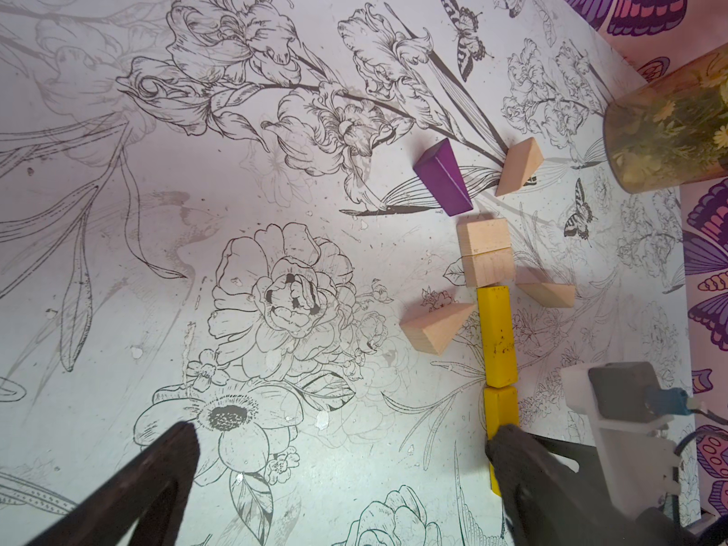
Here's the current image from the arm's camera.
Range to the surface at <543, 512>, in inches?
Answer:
3.1 in.
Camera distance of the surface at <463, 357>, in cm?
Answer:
30.2 cm.
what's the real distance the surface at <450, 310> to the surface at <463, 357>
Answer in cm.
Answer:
6.0 cm.
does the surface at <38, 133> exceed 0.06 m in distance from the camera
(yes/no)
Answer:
Yes.
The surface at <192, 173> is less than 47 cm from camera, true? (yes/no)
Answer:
Yes.
